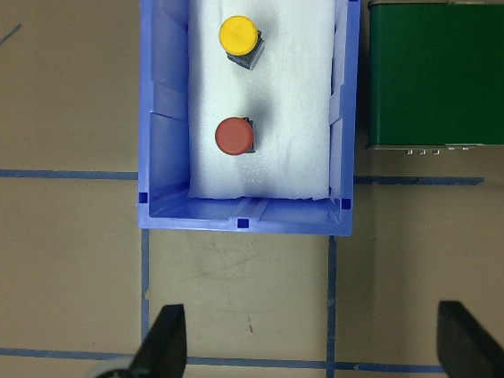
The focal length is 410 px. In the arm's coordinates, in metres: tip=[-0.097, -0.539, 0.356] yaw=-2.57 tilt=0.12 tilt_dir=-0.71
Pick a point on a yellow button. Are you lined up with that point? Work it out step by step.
Yellow button: at (239, 32)
Going straight down, the gripper lands at: (300, 228)
Error right in the image ≈ -0.056 m
Error up in the image ≈ 0.192 m
Image right, in the arm's axes = (cos(yaw), sin(yaw)) = (cos(-2.57), sin(-2.57)) = (-0.841, -0.541)
Image up, in the arm's axes = (-sin(yaw), cos(yaw)) = (0.541, -0.841)
Move = error right × image right + error up × image up = -0.056 × (-0.841, -0.541) + 0.192 × (0.541, -0.841) = (0.151, -0.131) m
New position = tip + move = (-0.097, -0.539) + (0.151, -0.131) = (0.054, -0.670) m
Distance to move = √(0.151² + (-0.131)²) = 0.200 m
Lined up (within 0.02 m)? 0.200 ≥ 0.02, so no
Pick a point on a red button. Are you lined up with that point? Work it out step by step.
Red button: at (235, 135)
Going straight down, the gripper lands at: (300, 228)
Error right in the image ≈ -0.062 m
Error up in the image ≈ 0.090 m
Image right, in the arm's axes = (cos(yaw), sin(yaw)) = (cos(-2.57), sin(-2.57)) = (-0.841, -0.541)
Image up, in the arm's axes = (-sin(yaw), cos(yaw)) = (0.541, -0.841)
Move = error right × image right + error up × image up = -0.062 × (-0.841, -0.541) + 0.090 × (0.541, -0.841) = (0.101, -0.042) m
New position = tip + move = (-0.097, -0.539) + (0.101, -0.042) = (0.004, -0.581) m
Distance to move = √(0.101² + (-0.042)²) = 0.109 m
Lined up (within 0.02 m)? 0.109 ≥ 0.02, so no
